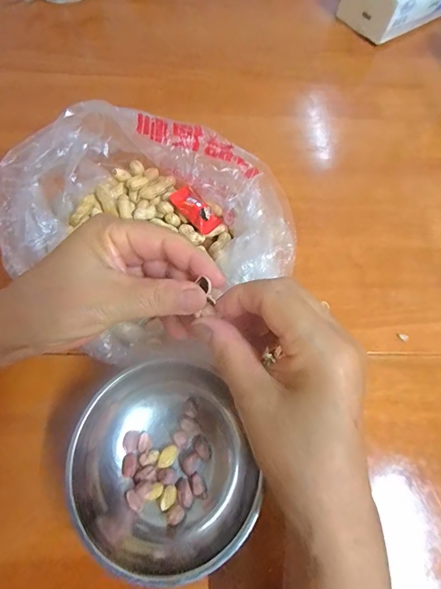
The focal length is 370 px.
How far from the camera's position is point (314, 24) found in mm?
549

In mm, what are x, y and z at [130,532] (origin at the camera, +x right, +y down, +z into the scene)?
(-59, 151, 260)

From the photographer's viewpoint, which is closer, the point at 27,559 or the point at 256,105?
the point at 27,559

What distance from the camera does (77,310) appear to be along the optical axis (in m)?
0.215

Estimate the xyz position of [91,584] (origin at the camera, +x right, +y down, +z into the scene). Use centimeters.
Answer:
(-8.5, 18.5, 26.5)

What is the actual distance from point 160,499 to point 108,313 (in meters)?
0.132

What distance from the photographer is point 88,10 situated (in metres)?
0.502

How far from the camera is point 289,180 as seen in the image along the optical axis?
399mm

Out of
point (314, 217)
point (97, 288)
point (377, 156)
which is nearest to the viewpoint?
point (97, 288)

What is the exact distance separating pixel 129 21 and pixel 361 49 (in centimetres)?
33.3

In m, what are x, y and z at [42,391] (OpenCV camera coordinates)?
(-0.138, 0.072, 0.297)

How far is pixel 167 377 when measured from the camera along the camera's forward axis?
261mm

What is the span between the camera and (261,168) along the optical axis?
33.6cm

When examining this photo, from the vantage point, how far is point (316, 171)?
407 millimetres

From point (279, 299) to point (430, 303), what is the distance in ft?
0.743

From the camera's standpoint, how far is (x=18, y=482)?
0.904 ft

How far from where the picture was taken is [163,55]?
0.458 m

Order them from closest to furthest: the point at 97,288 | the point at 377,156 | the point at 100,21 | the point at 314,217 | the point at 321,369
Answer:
the point at 321,369, the point at 97,288, the point at 314,217, the point at 377,156, the point at 100,21

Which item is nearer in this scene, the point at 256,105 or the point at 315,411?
the point at 315,411

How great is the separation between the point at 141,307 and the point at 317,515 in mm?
136

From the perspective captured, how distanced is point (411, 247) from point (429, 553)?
0.246m

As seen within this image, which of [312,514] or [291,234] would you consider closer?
[312,514]

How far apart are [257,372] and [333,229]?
0.740 feet
